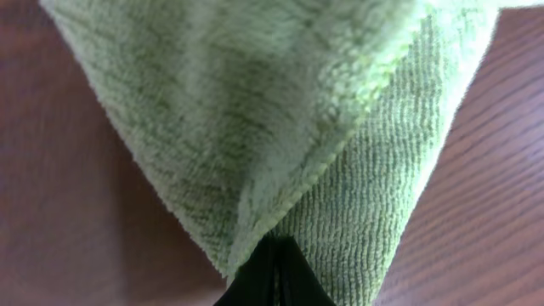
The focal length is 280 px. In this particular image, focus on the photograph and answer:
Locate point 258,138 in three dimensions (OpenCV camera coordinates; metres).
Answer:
(-0.005, -0.005, 0.087)

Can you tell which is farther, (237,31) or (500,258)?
(500,258)

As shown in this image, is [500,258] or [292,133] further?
[500,258]

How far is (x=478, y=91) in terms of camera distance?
0.099 m

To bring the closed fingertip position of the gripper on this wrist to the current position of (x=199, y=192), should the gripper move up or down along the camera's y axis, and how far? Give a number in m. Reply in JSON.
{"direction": "up", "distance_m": 0.021}

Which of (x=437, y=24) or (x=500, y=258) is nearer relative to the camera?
(x=437, y=24)

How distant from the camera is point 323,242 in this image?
0.089 meters

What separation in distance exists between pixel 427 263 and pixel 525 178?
50mm

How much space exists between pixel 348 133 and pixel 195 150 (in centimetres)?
4.8

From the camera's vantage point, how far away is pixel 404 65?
0.086 metres

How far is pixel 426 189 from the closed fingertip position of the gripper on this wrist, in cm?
6.0

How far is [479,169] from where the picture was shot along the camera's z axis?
4.04 inches

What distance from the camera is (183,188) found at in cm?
8.6

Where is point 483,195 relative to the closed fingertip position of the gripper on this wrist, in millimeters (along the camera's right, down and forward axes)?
(80, -18, 9)

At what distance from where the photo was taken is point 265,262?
74 millimetres

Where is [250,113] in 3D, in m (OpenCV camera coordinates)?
(-0.007, -0.012, 0.086)

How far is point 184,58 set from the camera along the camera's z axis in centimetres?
8.2

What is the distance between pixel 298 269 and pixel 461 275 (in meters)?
0.079

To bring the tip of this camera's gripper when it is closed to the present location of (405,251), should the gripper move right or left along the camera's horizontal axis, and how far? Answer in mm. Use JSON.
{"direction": "right", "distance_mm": 50}

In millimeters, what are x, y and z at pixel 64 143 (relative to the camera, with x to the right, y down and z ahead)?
(-65, -3, 84)

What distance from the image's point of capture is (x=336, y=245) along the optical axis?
0.295ft

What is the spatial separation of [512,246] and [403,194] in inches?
2.32

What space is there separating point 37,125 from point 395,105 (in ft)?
0.363

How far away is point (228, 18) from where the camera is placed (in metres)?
0.082

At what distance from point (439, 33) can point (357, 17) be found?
0.028 m
